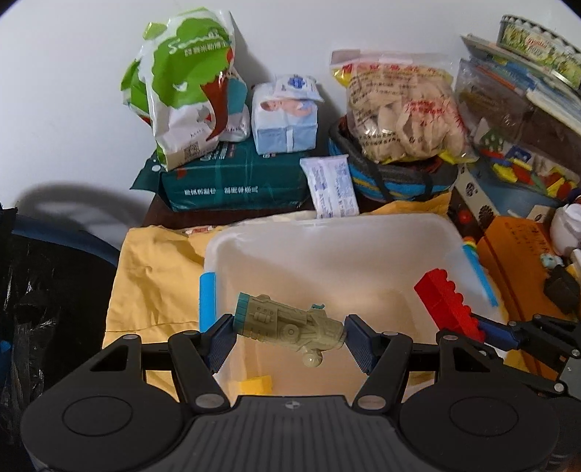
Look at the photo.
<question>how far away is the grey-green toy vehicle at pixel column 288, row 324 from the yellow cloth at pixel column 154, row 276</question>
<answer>Approximately 31.6 cm.</answer>
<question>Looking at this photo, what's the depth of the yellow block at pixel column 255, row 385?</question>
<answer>Approximately 25.1 cm.</answer>
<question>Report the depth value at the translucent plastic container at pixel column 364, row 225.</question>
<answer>Approximately 28.1 cm.</answer>
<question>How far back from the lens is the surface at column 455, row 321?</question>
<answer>Approximately 17.0 cm.</answer>
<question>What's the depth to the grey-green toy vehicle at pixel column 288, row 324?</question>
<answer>Approximately 13.7 cm.</answer>
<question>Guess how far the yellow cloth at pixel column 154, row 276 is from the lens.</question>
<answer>Approximately 37.6 cm.</answer>
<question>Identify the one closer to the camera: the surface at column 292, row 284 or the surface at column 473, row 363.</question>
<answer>The surface at column 473, row 363.</answer>
